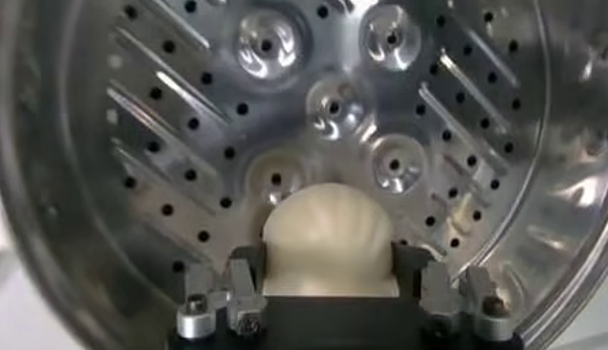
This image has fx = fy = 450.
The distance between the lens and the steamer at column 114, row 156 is 223 mm.
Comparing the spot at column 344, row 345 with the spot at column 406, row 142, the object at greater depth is the spot at column 406, row 142.
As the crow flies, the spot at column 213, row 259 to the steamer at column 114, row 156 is 75 mm.
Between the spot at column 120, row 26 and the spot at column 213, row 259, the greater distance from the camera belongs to the spot at column 213, row 259.
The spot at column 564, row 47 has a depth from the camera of 253 mm.
